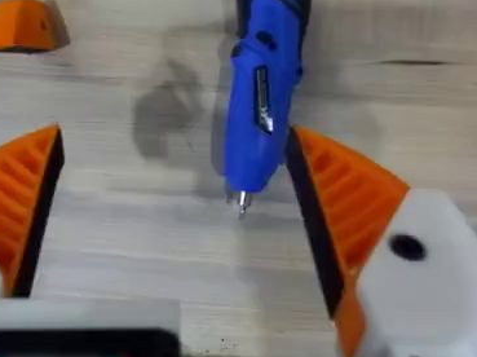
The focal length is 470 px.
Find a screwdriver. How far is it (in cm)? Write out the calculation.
Location: (268, 64)
Edges: (230, 60), (302, 69)
Size in the image = sqrt((302 - 230)^2 + (69 - 60)^2) = 73 px
True size ≈ 5.3 cm
Depth = focal length * true size / size in the image = 470 * 5.3 / 73 = 34.1 cm
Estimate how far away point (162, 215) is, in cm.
40.1
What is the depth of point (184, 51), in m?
0.382
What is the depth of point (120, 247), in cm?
40.6
